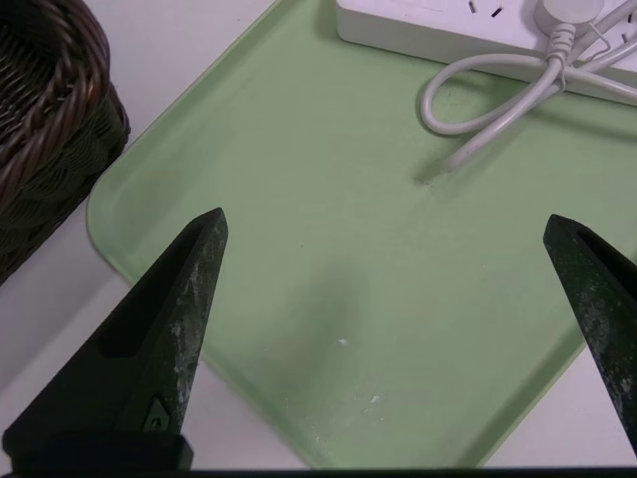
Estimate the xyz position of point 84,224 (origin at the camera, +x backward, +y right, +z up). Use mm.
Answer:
(-275, -144, 9)

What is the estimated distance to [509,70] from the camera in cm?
24.0

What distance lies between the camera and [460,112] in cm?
25.4

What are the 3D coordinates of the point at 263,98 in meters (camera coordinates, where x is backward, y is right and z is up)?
(-0.270, -0.034, 0.087)

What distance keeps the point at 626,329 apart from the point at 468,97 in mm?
204

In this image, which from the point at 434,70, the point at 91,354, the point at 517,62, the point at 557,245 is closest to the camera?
the point at 91,354

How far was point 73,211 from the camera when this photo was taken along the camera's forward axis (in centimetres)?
27.7

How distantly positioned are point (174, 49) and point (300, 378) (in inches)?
8.79

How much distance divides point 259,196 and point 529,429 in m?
0.204

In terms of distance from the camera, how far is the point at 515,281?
23.6 cm

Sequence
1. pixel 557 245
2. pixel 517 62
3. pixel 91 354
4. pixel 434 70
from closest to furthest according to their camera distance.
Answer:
pixel 91 354 < pixel 557 245 < pixel 517 62 < pixel 434 70

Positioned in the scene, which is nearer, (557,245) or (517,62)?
(557,245)

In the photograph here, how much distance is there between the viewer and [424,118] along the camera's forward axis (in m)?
0.251

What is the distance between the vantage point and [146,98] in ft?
0.928

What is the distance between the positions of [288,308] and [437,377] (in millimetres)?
93

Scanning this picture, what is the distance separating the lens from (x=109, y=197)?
267 mm

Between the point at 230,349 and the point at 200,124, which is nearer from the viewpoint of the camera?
the point at 230,349

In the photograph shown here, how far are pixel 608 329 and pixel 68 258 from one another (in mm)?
284

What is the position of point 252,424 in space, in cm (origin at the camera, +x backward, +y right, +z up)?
(-24.6, -3.7, -10.6)

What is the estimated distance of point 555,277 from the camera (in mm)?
234

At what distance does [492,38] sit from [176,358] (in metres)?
0.228

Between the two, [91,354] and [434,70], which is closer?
[91,354]

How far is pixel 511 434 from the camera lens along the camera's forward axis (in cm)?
22.8
